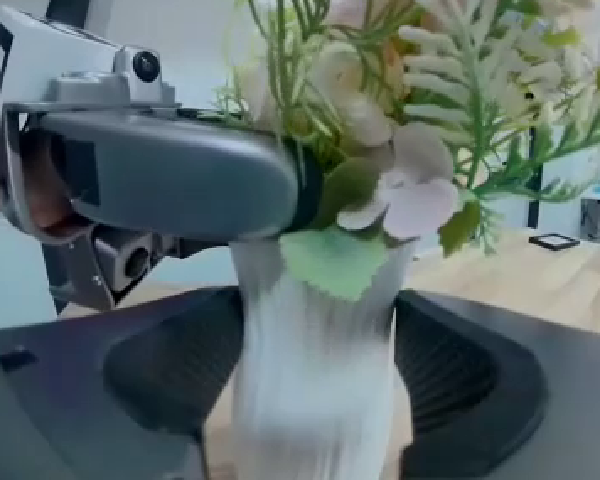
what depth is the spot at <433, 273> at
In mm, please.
Close to 552 mm.

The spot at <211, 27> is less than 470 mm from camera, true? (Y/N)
N.

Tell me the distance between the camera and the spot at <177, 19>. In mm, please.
Depth: 582 mm.

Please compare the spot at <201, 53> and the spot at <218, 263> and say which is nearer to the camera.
Should be the spot at <201, 53>.

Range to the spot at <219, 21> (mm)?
About 622 mm.

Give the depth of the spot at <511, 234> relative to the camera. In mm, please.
About 764 mm from the camera.

